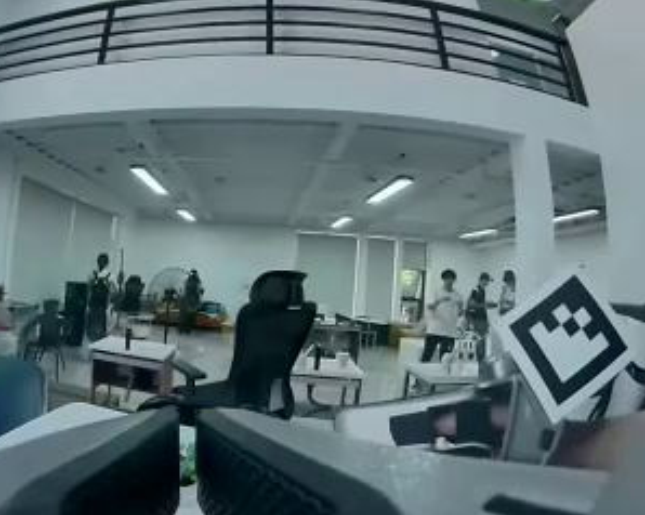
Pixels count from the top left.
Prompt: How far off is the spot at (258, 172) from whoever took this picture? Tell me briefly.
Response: Looks like 13ft.

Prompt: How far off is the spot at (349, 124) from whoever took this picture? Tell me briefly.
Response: Looks like 9ft.

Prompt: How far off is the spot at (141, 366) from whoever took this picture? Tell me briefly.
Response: Looks like 6ft.

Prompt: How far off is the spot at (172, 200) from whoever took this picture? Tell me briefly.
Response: Looks like 15ft.

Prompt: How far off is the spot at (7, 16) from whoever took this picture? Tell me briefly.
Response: Looks like 6ft.

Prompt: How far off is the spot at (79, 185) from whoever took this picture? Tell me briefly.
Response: Looks like 13ft.

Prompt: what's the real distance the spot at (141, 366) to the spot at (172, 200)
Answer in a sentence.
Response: My estimate is 11ft.

